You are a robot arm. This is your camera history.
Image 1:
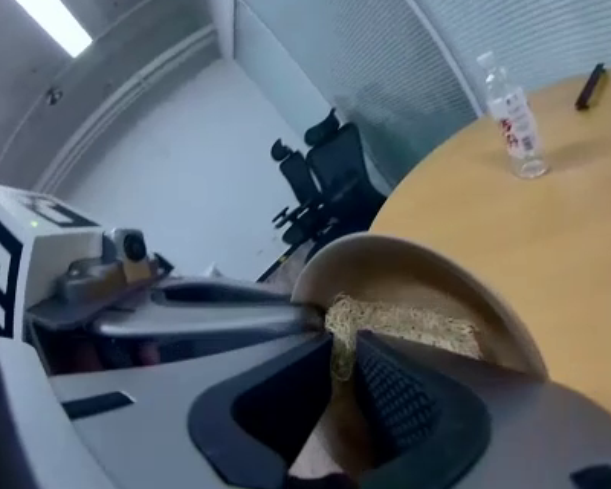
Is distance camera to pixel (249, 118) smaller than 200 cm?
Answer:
no
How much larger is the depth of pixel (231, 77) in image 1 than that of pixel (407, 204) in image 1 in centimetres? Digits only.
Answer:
186
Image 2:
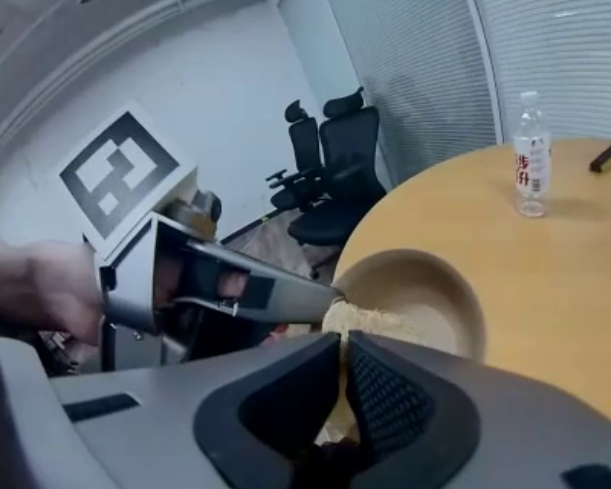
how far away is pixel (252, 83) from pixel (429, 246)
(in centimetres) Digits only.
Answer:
280
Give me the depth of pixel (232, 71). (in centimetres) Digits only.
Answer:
222
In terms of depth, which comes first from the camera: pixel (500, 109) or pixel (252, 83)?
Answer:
pixel (500, 109)
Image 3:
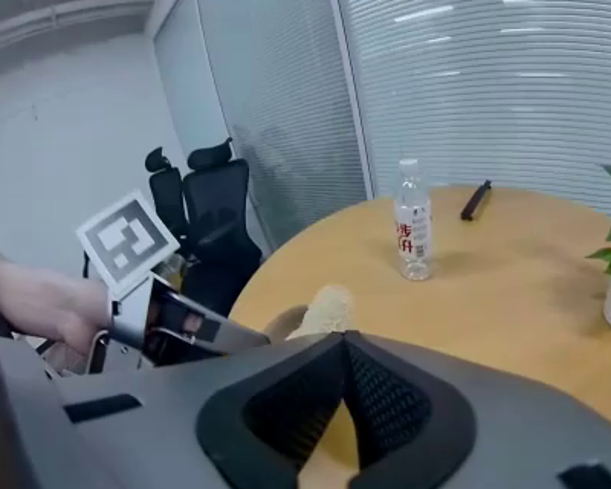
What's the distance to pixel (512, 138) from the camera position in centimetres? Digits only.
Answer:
52
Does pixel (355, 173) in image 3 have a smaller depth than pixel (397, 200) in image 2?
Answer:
no
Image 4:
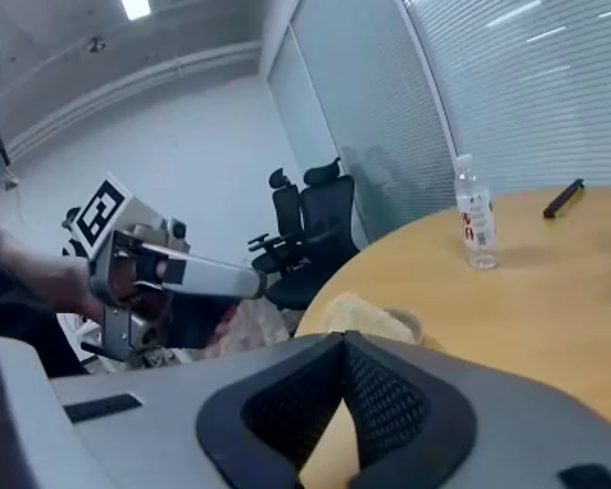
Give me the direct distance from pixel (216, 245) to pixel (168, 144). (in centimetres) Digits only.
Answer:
136
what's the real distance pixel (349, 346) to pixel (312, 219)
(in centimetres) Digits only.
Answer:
169
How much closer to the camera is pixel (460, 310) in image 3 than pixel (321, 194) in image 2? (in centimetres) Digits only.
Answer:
176
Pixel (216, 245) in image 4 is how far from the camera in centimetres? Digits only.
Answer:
283
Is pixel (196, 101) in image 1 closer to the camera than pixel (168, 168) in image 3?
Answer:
no
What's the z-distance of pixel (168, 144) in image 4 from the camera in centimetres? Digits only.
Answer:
254
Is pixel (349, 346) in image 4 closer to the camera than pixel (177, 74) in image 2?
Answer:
yes
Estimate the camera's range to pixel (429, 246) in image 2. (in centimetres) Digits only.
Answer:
40
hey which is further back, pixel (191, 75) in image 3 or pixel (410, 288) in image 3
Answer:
pixel (191, 75) in image 3
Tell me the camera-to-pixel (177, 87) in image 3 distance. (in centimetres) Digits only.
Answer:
185
